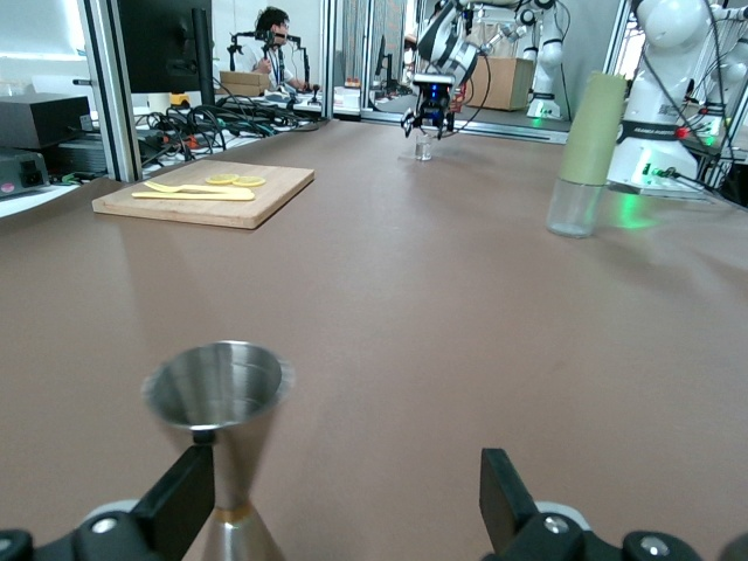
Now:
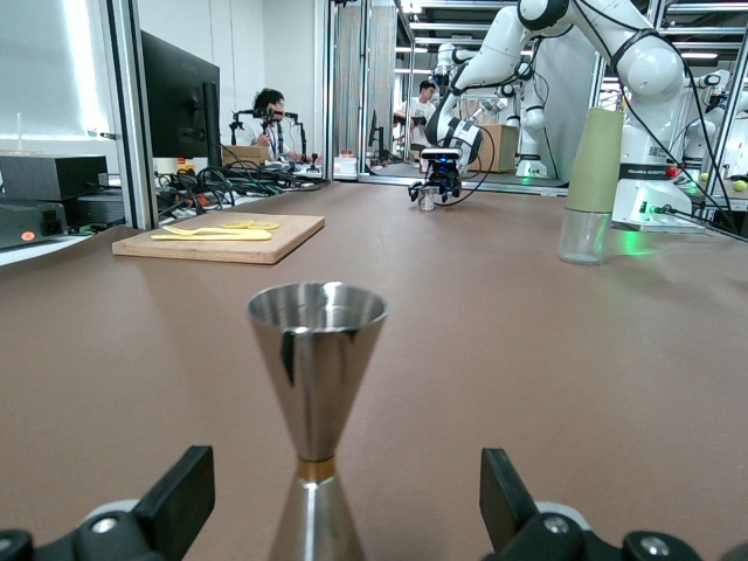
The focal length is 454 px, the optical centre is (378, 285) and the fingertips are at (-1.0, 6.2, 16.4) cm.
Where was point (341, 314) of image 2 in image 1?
[255, 376]
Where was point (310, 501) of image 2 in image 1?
[227, 539]
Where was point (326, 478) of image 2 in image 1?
[240, 521]
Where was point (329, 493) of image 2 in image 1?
[242, 535]
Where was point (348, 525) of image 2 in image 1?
[268, 554]
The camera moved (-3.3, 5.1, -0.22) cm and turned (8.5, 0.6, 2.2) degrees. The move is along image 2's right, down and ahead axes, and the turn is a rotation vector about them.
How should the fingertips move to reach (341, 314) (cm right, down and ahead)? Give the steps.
Same point in image 1: (255, 376)
Lens distortion: small
Without the rotation = (255, 376) rotated by (-8.5, -0.6, -2.2) degrees = (250, 454)
Parallax in y = 454 - 314 = 140 px
Pixels from centre = 454 - 285 = 169 px
Depth = (focal length · move down - pixels from centre · move ahead) / parallax = (454 · 5.1 - 169 · (-0.22)) / 140 = (2315.4 - (-37.18)) / 140 = 2352.58 / 140 = 16.8 cm
Right of the camera = (x - centre x) · depth / focal length = (341 - 378) · 16.8 / 454 = -1.4 cm
Down from the camera = (y - centre y) · depth / focal length = (314 - 285) · 16.8 / 454 = 1.1 cm
From the fingertips = (right, down, depth) - fingertips = (-1.4, 1.1, 16.8) - (-1.0, 6.2, 16.4) = (-0.4, -5.1, 0.4) cm
Is that point where the fingertips would close? no
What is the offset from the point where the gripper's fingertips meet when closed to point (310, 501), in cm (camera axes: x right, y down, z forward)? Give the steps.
Same point in image 1: (227, 539)
Lens distortion: small
Without the rotation = (227, 539) rotated by (-8.5, -0.6, -2.2) degrees = (218, 644)
Parallax in y = 644 - 501 = 143 px
Pixels from centre = 644 - 285 = 359 px
Depth = (focal length · move down - pixels from centre · move ahead) / parallax = (454 · 5.1 - 359 · (-0.22)) / 143 = (2315.4 - (-78.98)) / 143 = 2394.38 / 143 = 16.7 cm
Right of the camera = (x - centre x) · depth / focal length = (310 - 378) · 16.7 / 454 = -2.5 cm
Down from the camera = (y - centre y) · depth / focal length = (501 - 285) · 16.7 / 454 = 7.9 cm
From the fingertips = (right, down, depth) - fingertips = (-2.5, 7.9, 16.7) - (-1.0, 6.2, 16.4) = (-1.5, 1.7, 0.3) cm
Is that point where the fingertips would close? no
